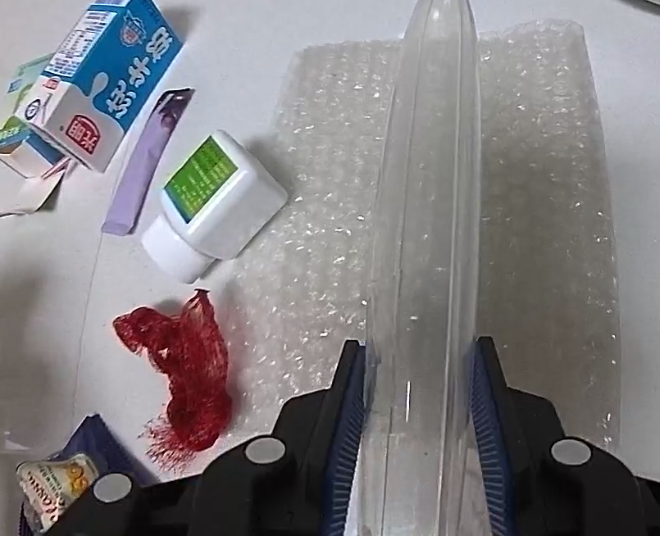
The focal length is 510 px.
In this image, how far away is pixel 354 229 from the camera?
0.815 ft

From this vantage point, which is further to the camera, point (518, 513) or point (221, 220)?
point (221, 220)

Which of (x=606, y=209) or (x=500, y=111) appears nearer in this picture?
(x=606, y=209)

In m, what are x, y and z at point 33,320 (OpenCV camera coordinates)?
(-0.200, 0.037, 0.295)

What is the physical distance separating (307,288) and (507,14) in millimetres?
199

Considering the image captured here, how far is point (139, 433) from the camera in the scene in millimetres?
251

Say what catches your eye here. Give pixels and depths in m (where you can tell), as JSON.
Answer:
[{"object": "lilac sachet", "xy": [144, 166], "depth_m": 0.294}, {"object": "long clear plastic tube", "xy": [427, 207]}, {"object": "blue milk carton", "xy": [107, 76], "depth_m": 0.282}, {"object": "green label", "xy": [201, 179], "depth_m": 0.230}, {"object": "red mesh net", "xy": [181, 355]}]

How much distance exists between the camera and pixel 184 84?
31.4 cm

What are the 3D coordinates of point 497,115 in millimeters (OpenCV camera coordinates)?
(86, -80, 245)

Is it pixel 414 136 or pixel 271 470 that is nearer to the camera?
pixel 271 470

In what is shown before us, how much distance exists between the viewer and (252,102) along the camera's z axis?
0.291m

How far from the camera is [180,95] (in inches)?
12.09

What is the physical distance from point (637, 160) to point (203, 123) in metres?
0.250

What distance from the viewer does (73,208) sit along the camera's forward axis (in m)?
0.311

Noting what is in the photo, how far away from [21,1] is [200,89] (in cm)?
36.7

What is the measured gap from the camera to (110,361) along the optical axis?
268 millimetres

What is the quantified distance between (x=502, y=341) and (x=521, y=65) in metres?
0.154

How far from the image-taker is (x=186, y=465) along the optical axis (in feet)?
0.780
